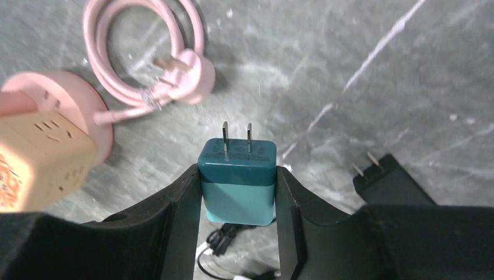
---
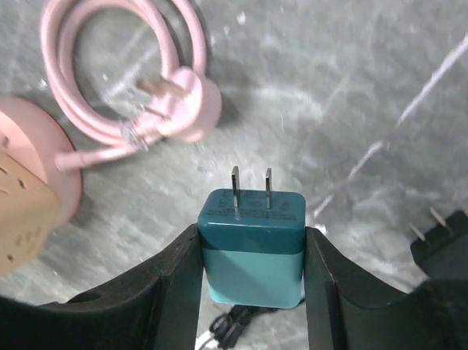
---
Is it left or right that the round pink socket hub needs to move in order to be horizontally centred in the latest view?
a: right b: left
a
